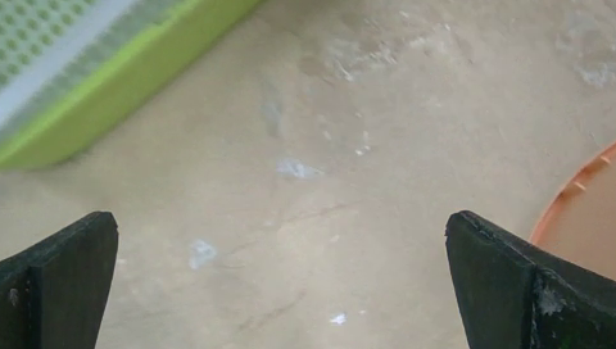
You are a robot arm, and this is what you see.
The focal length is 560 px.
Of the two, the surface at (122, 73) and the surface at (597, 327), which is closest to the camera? It's the surface at (597, 327).
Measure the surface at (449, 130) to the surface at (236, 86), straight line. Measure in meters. Somewhere around 0.127 meters.
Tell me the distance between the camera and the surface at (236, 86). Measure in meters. Depth: 0.333 meters.
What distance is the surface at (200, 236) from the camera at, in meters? I'd say 0.316 meters.
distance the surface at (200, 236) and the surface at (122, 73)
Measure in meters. That's roughly 0.101 meters.
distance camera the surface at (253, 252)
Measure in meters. Estimated at 0.310 meters.
